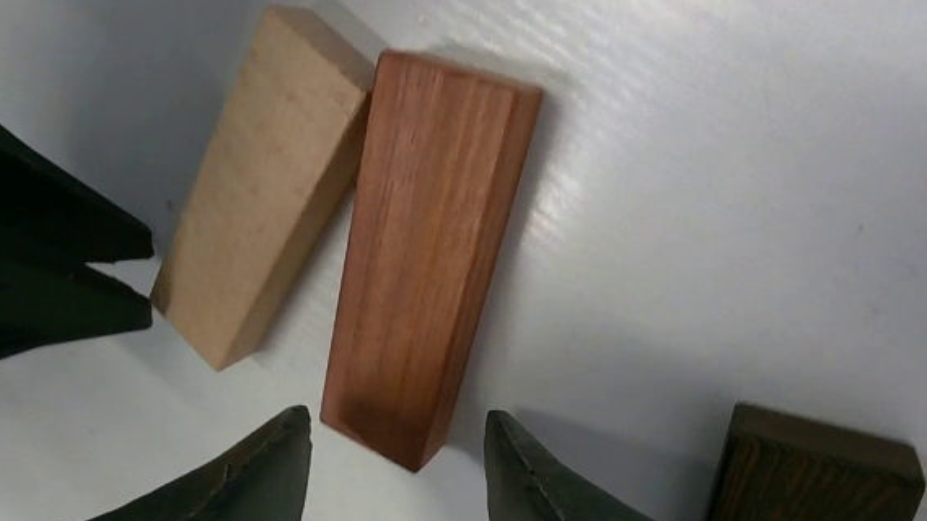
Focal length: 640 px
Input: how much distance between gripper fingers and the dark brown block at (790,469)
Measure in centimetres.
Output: About 8.0 cm.
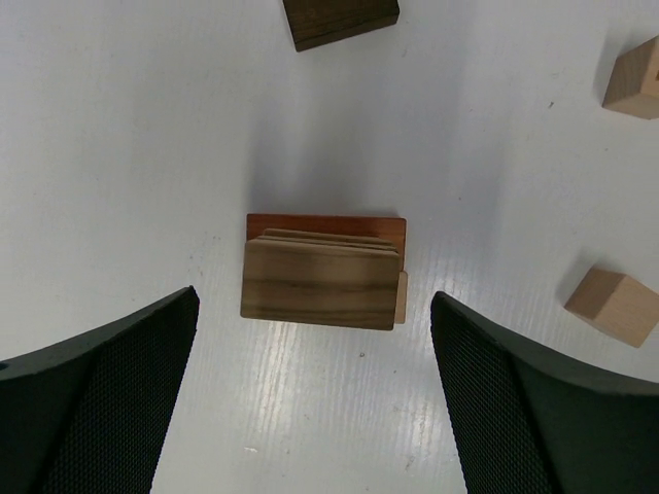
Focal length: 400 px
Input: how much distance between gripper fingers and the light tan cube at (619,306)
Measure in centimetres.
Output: About 17.4 cm.
